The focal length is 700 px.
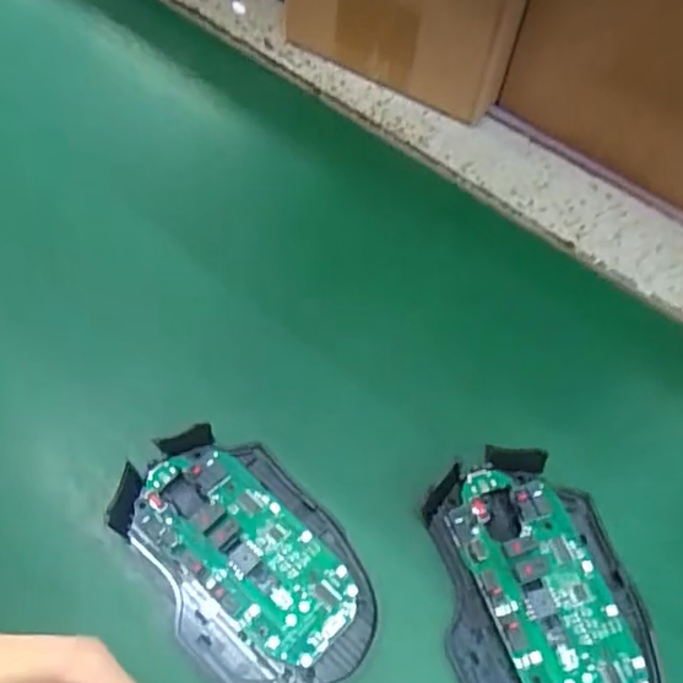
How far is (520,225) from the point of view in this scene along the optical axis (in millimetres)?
374

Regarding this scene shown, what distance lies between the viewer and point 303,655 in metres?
0.251

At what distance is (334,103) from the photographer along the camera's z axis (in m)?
0.414

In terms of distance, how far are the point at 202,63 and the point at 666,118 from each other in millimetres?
281

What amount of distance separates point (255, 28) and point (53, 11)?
1.142ft

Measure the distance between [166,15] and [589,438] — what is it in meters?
0.379

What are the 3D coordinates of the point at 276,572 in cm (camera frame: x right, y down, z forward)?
(-2.6, 9.0, 26.8)

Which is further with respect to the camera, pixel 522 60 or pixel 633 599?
pixel 522 60

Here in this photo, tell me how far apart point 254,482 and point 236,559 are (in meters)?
0.032

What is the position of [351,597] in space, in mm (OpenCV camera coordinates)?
(3, 99, 265)

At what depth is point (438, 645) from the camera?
277 millimetres

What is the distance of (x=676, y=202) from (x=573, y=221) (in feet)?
0.185

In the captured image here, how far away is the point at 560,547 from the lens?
278 millimetres

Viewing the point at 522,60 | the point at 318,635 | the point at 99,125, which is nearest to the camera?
the point at 318,635

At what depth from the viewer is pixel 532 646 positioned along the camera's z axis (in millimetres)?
258

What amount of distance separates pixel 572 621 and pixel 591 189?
221 mm

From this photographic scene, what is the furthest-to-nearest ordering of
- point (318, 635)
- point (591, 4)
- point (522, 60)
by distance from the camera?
point (522, 60)
point (591, 4)
point (318, 635)

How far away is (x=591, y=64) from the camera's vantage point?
36.6 centimetres

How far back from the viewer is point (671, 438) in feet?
1.106

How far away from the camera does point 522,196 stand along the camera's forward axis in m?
0.380

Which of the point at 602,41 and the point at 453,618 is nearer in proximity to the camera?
the point at 453,618

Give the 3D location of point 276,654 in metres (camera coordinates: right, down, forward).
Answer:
(-0.024, 0.116, 0.253)
